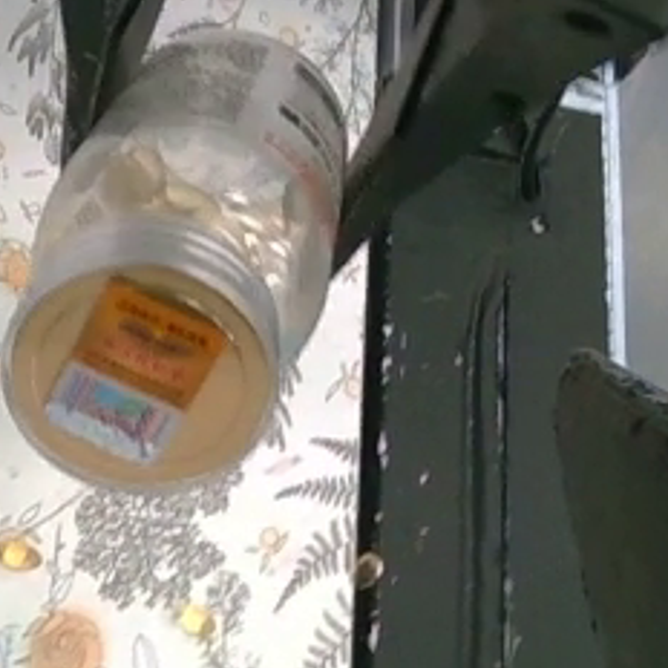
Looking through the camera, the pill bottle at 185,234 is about 16.2 cm away.
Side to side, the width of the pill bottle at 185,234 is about 4.8 cm.
